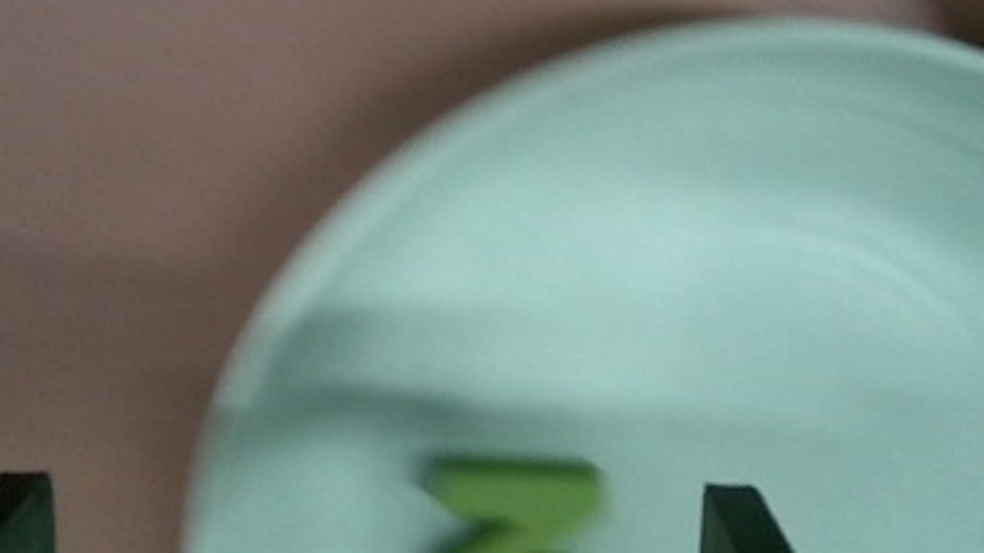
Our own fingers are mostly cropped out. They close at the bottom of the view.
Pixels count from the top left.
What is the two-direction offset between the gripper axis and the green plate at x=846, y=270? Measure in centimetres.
Right: 8.3 cm / up: 3.1 cm
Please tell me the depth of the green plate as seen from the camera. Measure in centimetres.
About 20.1 cm
